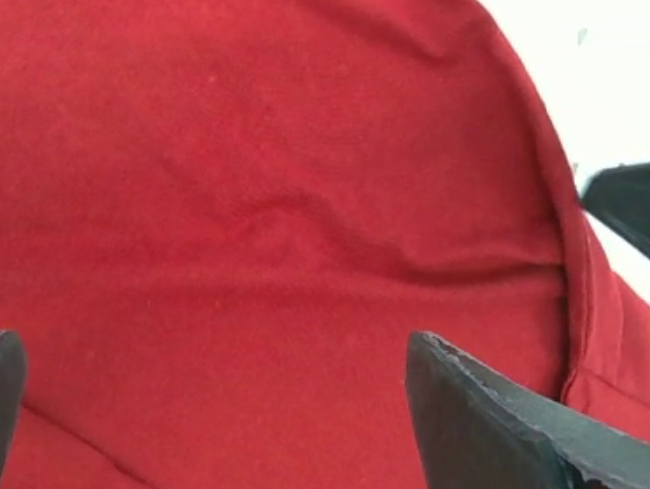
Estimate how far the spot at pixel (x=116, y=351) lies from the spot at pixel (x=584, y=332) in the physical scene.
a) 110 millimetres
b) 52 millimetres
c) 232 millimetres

c)

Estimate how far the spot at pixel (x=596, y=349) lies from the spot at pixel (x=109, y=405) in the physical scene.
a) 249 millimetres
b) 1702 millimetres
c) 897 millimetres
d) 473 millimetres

a)

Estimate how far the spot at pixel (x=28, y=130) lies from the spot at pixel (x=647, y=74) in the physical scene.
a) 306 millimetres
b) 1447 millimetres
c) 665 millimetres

a)

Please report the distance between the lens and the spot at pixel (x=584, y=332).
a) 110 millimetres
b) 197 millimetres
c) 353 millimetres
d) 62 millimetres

c)

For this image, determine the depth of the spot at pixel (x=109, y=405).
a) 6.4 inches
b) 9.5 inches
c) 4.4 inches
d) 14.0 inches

b)

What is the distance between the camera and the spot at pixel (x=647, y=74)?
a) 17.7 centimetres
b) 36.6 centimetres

b)

